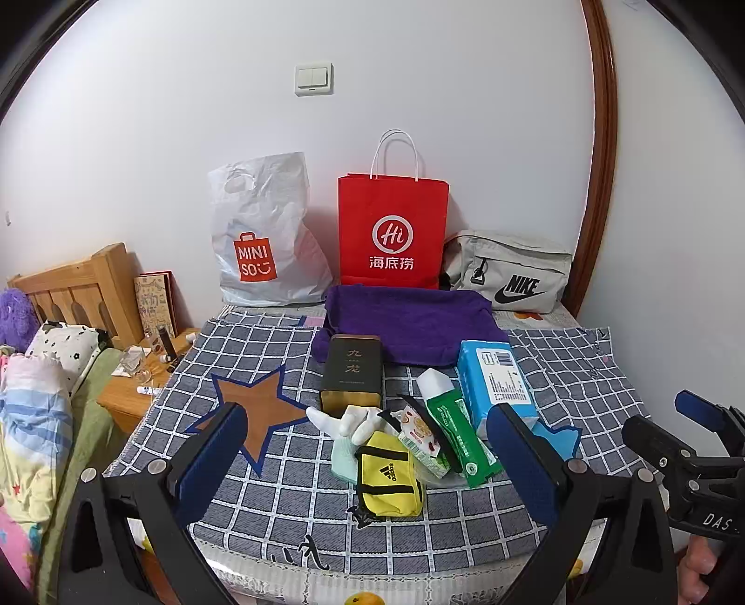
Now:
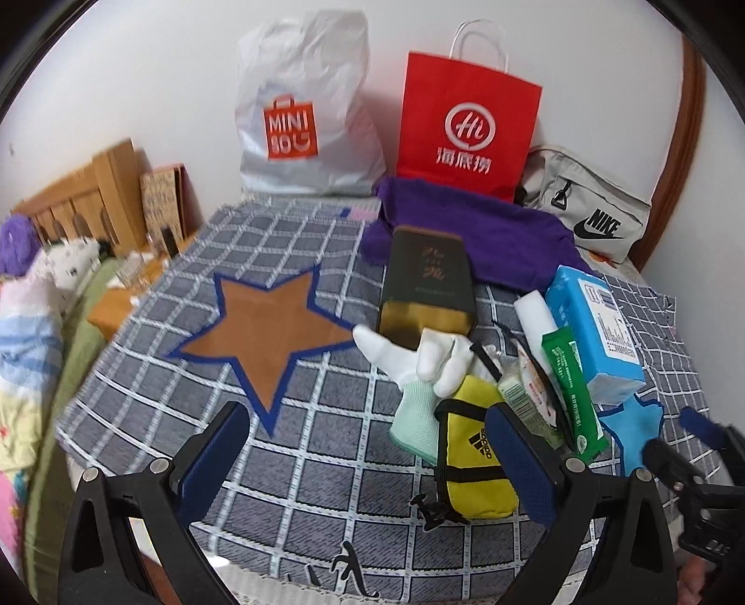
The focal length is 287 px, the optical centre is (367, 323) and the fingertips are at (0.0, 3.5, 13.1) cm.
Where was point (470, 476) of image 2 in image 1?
[380, 490]
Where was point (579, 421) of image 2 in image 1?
[468, 453]
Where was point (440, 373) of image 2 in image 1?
[354, 431]
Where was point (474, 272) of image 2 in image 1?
[391, 359]
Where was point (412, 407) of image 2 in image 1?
[342, 453]
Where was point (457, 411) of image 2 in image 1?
[368, 453]
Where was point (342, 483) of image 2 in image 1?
[304, 501]
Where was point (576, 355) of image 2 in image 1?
[462, 408]
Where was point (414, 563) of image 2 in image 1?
[352, 548]
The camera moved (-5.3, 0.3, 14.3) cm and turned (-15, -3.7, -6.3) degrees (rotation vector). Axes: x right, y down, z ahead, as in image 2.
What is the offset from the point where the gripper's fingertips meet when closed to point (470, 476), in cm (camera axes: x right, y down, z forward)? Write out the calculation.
Match in image 1: (380, 490)
Lens distortion: too large to triangulate
Estimated depth ≈ 16.4 cm
Right of the camera ≈ 6.9 cm
Down from the camera ≈ 10.2 cm
From the fingertips = (right, down, depth) - fingertips = (6.9, 10.2, 16.4) - (0.0, 3.5, 13.1) = (6.9, 6.7, 3.3) cm
Between the fingers? no
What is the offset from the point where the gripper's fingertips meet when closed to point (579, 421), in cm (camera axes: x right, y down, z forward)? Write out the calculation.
Match in image 1: (468, 453)
Lens distortion: too large to triangulate
Estimated depth ≈ 18.2 cm
Right of the camera ≈ 17.9 cm
Down from the camera ≈ 8.3 cm
From the fingertips = (right, down, depth) - fingertips = (17.9, 8.3, 18.2) - (0.0, 3.5, 13.1) = (17.9, 4.8, 5.1) cm
Between the fingers? no
